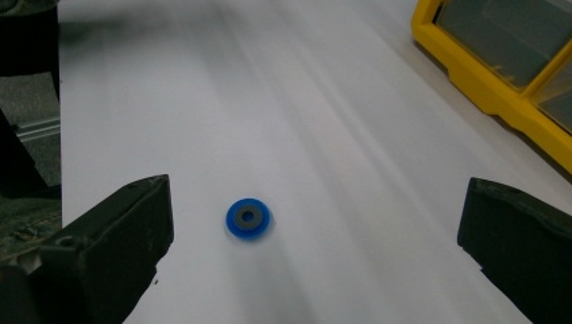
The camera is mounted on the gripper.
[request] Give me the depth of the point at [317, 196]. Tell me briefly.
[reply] It's roughly 8.3in from the lens.
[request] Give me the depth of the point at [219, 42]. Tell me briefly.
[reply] It's roughly 12.4in from the lens.
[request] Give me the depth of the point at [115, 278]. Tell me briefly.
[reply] It's roughly 2.5in from the lens.
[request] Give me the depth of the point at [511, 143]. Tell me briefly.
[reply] It's roughly 9.7in from the lens.
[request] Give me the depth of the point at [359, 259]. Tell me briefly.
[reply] It's roughly 7.3in from the lens.
